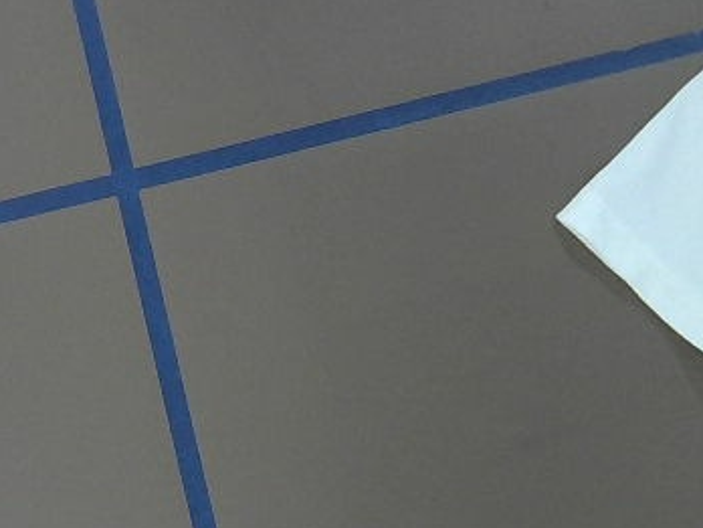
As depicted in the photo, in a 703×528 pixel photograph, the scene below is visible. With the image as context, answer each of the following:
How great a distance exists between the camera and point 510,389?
1.378 feet

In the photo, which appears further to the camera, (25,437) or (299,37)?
(299,37)

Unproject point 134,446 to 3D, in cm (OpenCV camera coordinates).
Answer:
(-9.4, 7.9, 40.3)

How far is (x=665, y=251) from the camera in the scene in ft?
1.412

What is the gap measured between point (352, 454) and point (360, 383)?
0.101ft

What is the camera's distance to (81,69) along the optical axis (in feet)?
1.363

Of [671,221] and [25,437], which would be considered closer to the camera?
[25,437]

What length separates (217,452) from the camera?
0.406m

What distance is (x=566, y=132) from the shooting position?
0.433m

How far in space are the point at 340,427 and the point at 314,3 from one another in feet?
0.628

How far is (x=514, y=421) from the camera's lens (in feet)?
1.374

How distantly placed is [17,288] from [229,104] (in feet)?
0.411

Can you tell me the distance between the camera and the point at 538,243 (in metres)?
0.427

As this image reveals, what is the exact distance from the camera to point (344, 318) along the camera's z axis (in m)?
0.416

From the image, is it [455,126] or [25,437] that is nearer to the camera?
[25,437]

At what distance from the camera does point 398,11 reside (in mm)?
431

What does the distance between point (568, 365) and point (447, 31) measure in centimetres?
15.8

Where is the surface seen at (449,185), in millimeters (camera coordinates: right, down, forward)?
(43, -35, 426)

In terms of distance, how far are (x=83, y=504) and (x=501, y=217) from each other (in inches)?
8.76

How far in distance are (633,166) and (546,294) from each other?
6.9 centimetres

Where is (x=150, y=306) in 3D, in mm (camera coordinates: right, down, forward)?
(-88, 19, 408)
